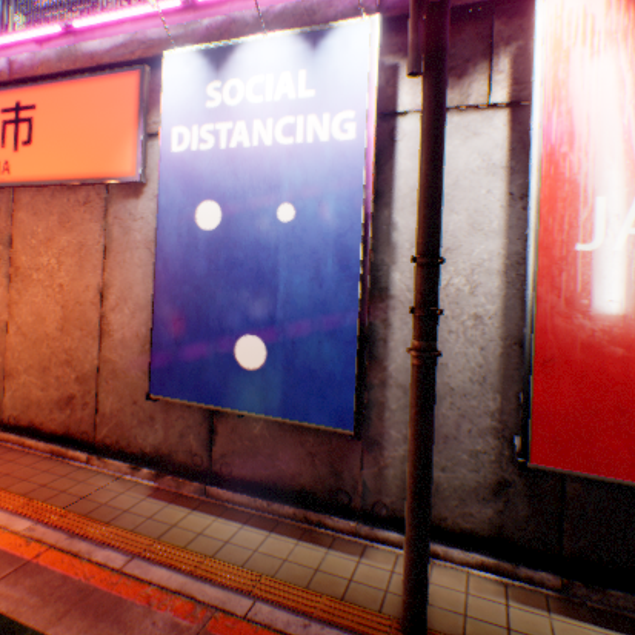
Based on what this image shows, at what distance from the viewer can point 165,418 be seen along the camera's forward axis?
22.7 feet

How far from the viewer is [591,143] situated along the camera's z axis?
176 inches

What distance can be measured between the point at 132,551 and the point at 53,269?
4.45 m

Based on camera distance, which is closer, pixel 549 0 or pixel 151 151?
pixel 549 0

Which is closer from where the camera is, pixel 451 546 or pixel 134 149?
pixel 451 546

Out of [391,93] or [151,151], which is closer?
[391,93]

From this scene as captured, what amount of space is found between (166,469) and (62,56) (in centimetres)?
638

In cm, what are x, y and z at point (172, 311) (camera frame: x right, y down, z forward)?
(-180, -9, 595)

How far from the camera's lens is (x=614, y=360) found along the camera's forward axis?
460 cm

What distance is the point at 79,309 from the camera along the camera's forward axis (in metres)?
7.25

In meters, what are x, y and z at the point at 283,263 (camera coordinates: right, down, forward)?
(-0.40, -0.62, 5.45)

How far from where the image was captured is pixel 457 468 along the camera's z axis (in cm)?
575

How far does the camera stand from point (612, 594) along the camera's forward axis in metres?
5.29

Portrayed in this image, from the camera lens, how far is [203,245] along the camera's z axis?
5.74 m

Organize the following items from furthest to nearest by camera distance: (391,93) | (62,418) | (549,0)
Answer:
(62,418), (391,93), (549,0)

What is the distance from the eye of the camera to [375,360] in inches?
233

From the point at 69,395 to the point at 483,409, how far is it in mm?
5883

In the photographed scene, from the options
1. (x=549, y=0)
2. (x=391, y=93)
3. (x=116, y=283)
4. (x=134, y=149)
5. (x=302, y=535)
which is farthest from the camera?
(x=116, y=283)

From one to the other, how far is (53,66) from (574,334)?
7820 mm

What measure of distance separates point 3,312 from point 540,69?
27.3 feet

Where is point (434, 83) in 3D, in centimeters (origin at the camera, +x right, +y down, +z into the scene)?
(97, -197, 405)

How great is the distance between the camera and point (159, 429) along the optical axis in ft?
22.8

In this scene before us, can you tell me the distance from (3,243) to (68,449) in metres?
3.58
